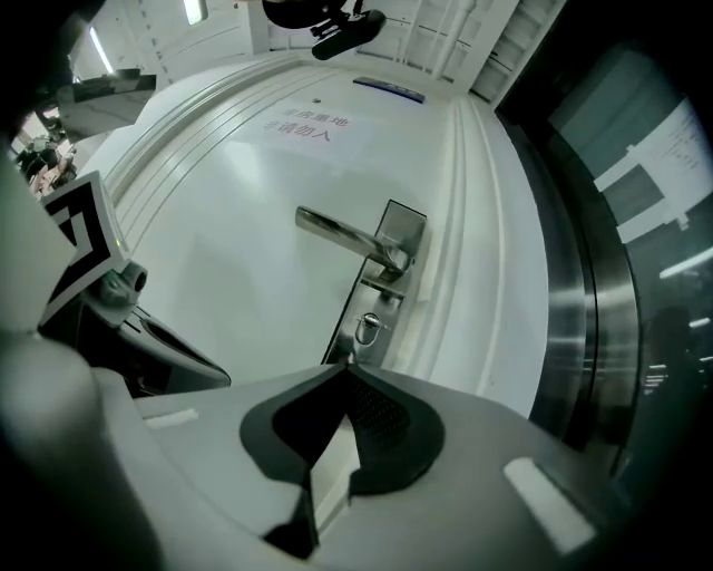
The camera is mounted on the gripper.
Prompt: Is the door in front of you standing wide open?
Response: No, it looks closed.

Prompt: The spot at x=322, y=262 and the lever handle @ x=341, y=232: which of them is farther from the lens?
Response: the spot at x=322, y=262

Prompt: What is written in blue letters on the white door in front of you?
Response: The lettering on the door is red, not blue, and it includes the Chinese characters 请勿入.

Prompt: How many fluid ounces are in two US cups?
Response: Two US cups equal 16 US fluid ounces.

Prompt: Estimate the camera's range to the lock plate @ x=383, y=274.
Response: 20.2 cm

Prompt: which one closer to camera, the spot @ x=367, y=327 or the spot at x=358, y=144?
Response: the spot @ x=367, y=327

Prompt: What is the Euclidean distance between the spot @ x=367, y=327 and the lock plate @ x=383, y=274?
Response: 6.6 cm

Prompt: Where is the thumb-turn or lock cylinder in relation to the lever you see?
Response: It is below the lever, on the same metal plate.

